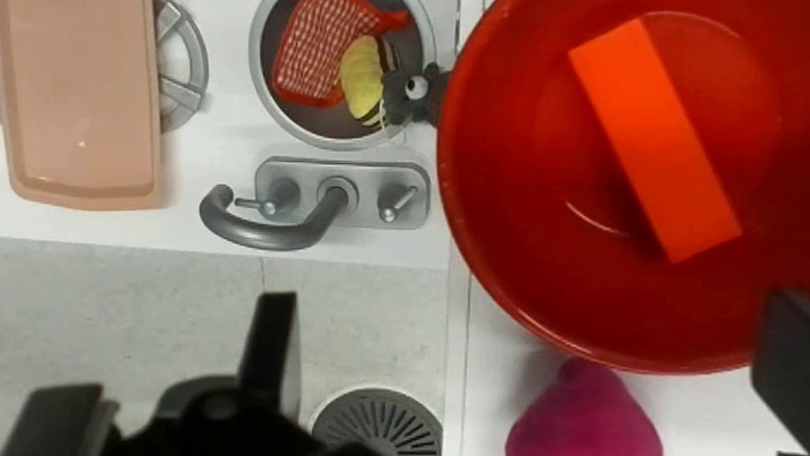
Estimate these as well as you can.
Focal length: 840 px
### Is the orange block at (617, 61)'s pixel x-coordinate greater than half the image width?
Yes

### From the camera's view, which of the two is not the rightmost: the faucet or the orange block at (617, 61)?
The faucet

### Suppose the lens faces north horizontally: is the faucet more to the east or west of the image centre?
West

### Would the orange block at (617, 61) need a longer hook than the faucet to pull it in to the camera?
No

